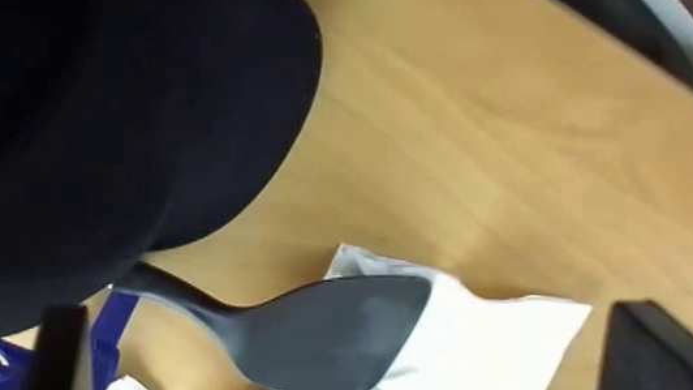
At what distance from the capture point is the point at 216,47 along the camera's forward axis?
428 millimetres

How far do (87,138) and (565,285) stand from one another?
331mm

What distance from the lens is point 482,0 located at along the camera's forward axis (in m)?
0.489

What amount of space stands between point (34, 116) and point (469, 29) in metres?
0.244

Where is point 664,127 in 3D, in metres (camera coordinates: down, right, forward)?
(-0.035, 0.163, 0.542)

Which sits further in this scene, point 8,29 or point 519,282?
point 519,282

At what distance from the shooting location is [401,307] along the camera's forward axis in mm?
560

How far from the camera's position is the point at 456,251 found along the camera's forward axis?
558 millimetres

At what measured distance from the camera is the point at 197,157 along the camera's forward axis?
1.525ft

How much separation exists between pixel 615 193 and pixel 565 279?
0.190 feet

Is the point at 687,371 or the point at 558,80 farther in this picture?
the point at 558,80

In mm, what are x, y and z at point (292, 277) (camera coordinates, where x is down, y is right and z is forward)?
(47, -32, 550)

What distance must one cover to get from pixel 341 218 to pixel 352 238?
15mm

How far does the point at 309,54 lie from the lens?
1.482ft

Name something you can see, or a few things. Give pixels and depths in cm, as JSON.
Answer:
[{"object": "light-tan wooden table", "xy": [504, 162], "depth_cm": 53.5}, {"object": "black spatula", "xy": [335, 337], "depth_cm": 54.9}, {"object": "wrinkled white sheet", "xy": [486, 358], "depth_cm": 59.2}, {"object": "black cloth baseball cap", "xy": [9, 95], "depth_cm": 32.6}]

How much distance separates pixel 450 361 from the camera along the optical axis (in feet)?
1.931

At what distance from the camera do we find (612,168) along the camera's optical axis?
0.549 m
